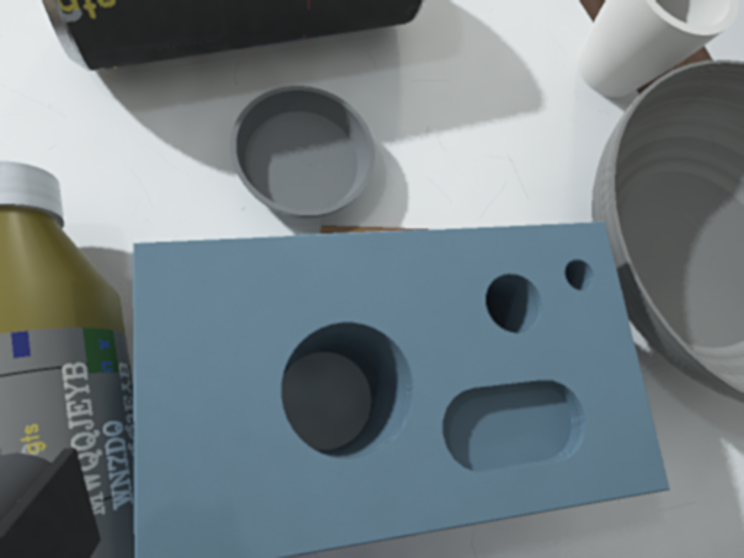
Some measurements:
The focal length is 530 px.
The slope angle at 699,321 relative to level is 0°.
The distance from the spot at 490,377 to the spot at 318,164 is 0.11 m.
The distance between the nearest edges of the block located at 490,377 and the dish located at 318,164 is 0.02 m.
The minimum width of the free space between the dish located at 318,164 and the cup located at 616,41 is 0.11 m.
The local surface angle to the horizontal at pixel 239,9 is 71°.
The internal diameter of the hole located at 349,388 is 0.03 m.
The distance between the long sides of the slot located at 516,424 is 0.02 m.
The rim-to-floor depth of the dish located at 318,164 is 0.01 m.
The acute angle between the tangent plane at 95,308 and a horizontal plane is 62°.
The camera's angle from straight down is 19°.
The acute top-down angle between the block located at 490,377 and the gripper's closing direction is 6°.
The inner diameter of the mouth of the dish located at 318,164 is 0.05 m.
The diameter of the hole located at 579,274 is 0.01 m.
